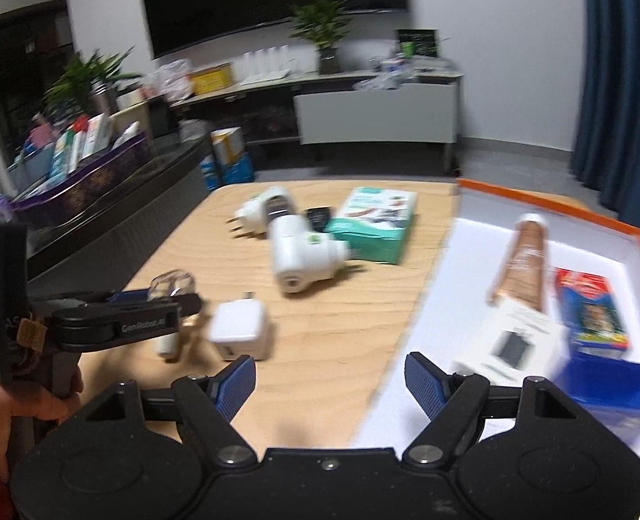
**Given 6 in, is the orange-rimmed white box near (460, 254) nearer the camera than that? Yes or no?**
No.

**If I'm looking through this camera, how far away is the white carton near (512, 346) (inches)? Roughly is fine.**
I'd say 7 in.

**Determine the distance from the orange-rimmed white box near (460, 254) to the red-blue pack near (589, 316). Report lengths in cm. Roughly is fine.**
Approximately 15 cm.

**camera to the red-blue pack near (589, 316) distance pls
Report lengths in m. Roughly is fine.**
It's roughly 0.20 m from the lens.

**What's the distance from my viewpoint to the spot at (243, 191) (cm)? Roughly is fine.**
About 49 cm from the camera.

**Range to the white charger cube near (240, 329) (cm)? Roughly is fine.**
It's roughly 22 cm from the lens.

